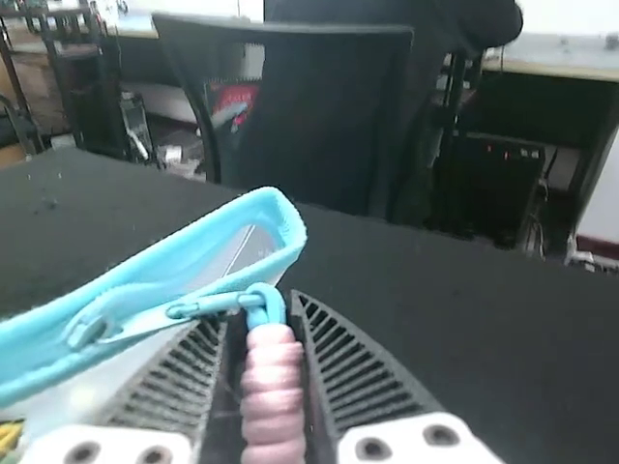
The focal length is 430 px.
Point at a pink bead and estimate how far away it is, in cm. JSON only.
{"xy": [271, 387], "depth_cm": 11.1}
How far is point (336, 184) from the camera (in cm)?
87.2
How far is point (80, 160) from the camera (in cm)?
58.0
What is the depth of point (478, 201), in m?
1.623
